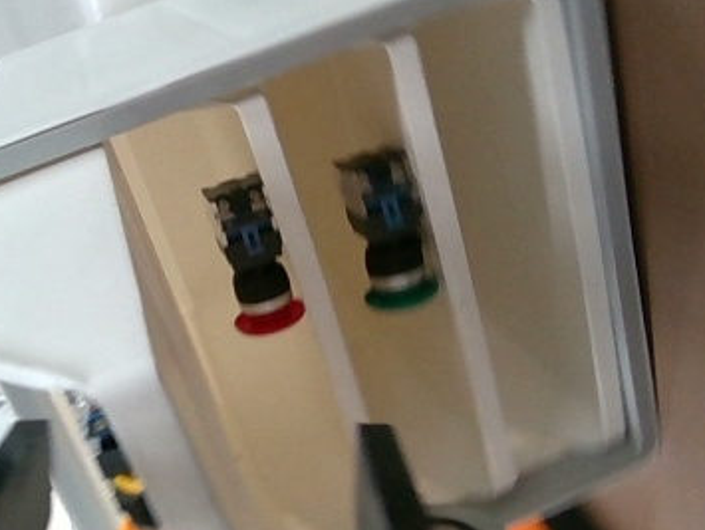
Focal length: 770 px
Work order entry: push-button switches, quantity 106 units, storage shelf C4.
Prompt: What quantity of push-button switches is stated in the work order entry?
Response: 106 units.

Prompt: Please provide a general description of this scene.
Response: A pale bin divided into compartments by white partitions is seen at a tilted angle. Two dark push-button components, one with a red cap and one with a green cap, lie in separate compartments, while another compartment is empty. Dark gripper fingers are visible along the lower edge, and part of another container holding components appears at the lower left.

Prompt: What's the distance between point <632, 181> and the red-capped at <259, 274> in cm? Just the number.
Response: 18

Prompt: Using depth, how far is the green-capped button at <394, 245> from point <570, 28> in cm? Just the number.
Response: 13

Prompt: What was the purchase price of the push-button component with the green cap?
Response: The photo cannot show what that component cost.

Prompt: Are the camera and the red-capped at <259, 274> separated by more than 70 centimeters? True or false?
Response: false

